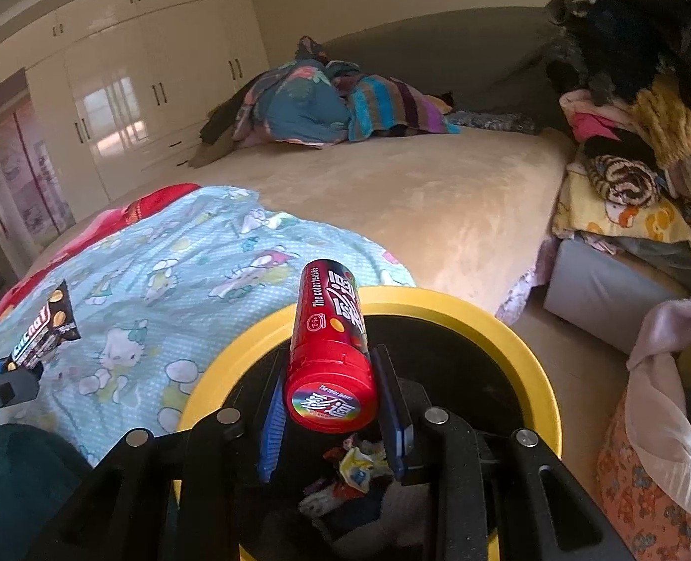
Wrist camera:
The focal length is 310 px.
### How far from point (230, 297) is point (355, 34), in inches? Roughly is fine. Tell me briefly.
~81 in

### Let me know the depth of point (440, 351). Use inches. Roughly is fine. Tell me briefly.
Roughly 10 in.

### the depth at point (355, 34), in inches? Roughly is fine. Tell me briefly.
61 in, roughly.

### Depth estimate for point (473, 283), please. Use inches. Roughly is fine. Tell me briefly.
Roughly 20 in from the viewpoint.

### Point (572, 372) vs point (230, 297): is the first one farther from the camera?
yes

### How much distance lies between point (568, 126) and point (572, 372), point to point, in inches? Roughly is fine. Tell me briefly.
Somewhere around 38 in.

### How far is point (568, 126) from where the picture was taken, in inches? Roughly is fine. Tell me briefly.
The camera is 35 in from point (568, 126).

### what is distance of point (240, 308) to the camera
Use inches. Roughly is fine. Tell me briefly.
Around 12 in.

